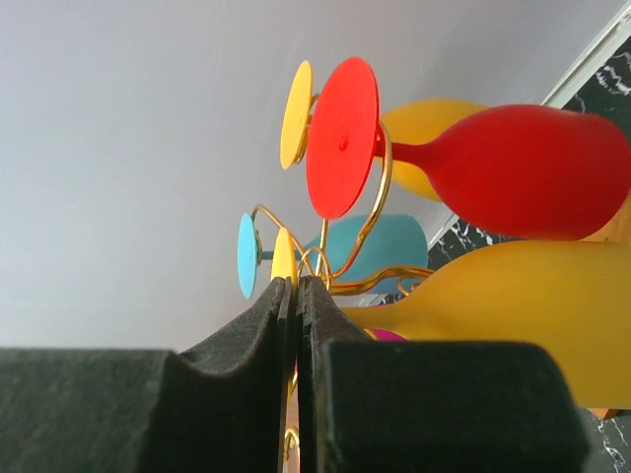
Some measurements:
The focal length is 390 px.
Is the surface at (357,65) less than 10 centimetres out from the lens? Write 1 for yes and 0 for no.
0
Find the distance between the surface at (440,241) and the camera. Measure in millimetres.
Approximately 619 millimetres
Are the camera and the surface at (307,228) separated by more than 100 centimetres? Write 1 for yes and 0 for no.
0
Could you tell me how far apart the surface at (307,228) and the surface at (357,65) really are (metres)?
Approximately 0.440 metres
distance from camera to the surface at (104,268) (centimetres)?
Approximately 61.0 centimetres
